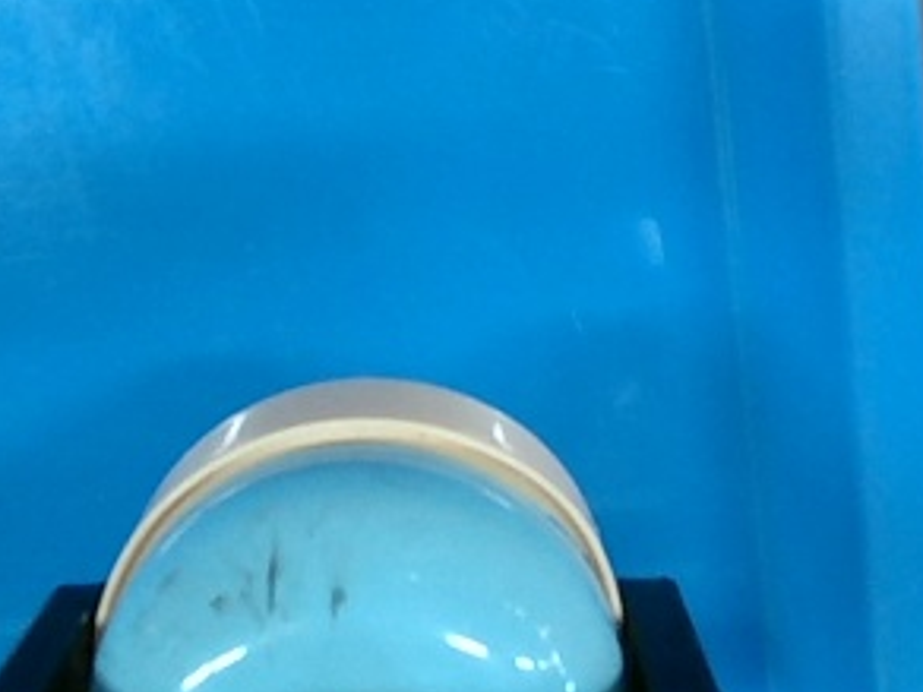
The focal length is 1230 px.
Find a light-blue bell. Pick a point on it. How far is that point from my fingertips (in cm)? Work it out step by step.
Where the fingertips would meet: at (362, 630), depth ≈ 16.4 cm
Light-blue bell: at (361, 690), depth ≈ 11.5 cm
Forward = object depth - fingertip depth = 11.5 - 16.4 = -4.9 cm
Right of the fingertips ≈ 0.3 cm
Down from the fingertips ≈ -1.2 cm
Total distance = sqrt(forward^2 + right^2 + down^2) = sqrt((-4.9)^2 + 0.3^2 + (-1.2)^2) = 5.1 cm
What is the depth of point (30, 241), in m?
0.203
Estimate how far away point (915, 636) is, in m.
0.179
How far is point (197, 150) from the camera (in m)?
0.200
